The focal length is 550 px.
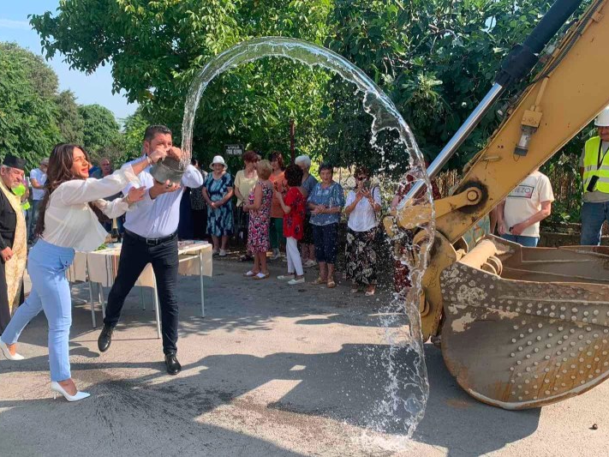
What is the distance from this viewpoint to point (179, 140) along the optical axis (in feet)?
36.7

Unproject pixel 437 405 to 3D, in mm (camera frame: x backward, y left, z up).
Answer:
(-3872, -921, -1226)

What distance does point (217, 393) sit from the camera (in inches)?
162

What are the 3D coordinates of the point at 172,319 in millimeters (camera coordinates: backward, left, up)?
(-4492, 1077, -741)

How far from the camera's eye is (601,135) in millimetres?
5614

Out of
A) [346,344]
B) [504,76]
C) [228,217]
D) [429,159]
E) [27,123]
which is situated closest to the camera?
[504,76]

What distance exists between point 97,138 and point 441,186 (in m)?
37.1

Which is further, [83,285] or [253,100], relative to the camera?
[253,100]

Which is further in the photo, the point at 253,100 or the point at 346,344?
the point at 253,100

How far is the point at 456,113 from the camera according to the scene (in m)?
6.69

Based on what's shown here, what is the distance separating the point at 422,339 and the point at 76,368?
2.88m

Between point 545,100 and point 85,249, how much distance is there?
3256 millimetres

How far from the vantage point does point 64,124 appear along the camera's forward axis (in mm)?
37968

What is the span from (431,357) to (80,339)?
3368 millimetres

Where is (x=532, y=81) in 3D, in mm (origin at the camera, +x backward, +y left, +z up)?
(-3572, -1452, 934)

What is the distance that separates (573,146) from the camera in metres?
7.29

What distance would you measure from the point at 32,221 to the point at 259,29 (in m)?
6.01

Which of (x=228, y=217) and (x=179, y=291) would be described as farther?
(x=228, y=217)

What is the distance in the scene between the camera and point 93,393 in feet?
13.5

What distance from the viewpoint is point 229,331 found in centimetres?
559

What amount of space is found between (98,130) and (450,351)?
4245cm

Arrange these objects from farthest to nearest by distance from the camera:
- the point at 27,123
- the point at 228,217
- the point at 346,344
the point at 27,123 → the point at 228,217 → the point at 346,344

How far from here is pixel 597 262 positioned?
4.61 metres
